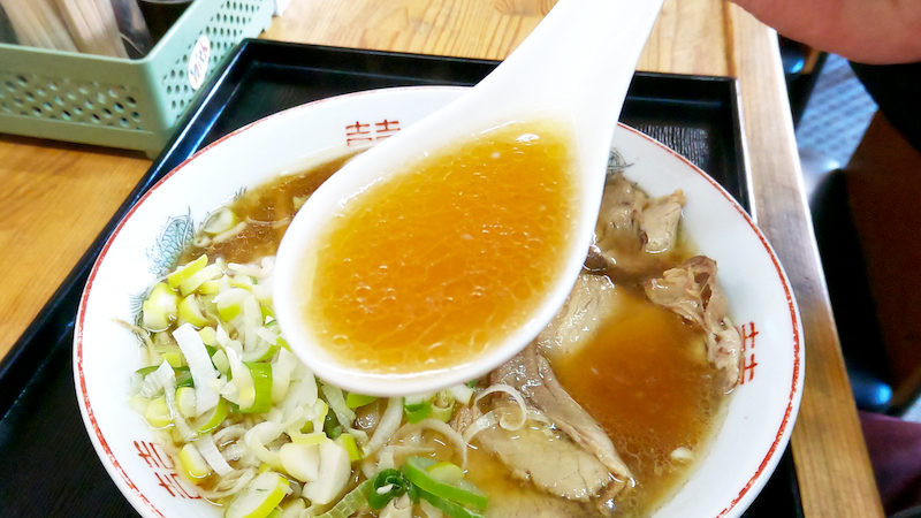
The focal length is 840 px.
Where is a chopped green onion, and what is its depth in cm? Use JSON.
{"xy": [440, 487], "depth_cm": 23.2}
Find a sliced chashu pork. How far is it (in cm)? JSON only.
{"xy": [540, 456], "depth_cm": 24.9}
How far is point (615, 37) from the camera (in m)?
0.268
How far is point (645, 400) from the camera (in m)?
0.263
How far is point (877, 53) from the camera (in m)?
0.323
